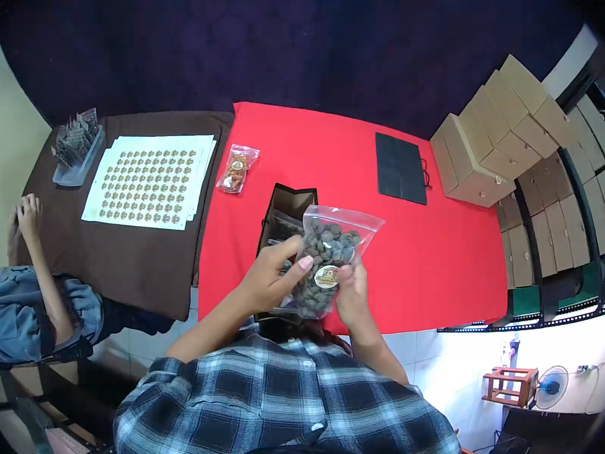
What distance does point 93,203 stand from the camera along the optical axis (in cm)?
63.2

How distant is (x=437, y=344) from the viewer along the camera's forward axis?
1.465 meters

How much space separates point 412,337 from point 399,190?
1.201 metres

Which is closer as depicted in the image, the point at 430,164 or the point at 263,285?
the point at 263,285

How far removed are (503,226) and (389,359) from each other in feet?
3.495

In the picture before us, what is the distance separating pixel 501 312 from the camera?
1.328 metres

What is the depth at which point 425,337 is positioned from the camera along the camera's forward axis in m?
1.436

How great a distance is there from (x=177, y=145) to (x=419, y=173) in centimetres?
96.9

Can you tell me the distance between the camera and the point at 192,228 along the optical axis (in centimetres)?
68.8

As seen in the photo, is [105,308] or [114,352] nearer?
[105,308]

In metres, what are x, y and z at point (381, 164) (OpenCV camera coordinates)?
(0.299, -0.237, 0.819)

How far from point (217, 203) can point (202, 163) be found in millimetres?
200

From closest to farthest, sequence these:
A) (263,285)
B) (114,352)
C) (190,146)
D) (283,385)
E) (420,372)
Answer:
(283,385) < (263,285) < (190,146) < (114,352) < (420,372)

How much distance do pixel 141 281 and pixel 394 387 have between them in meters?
0.720

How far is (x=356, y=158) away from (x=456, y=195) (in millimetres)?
459

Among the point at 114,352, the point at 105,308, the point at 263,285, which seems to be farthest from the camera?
the point at 114,352

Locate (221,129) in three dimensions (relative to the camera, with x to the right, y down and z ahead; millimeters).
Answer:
(-315, -386, 814)

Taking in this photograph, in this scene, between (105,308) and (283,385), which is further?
(105,308)

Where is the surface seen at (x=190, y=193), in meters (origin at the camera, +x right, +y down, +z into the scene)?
(-0.381, -0.115, 0.724)

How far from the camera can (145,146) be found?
2.448ft

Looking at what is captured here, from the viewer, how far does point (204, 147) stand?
784 millimetres

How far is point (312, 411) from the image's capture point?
0.641 feet

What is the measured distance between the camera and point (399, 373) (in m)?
0.352
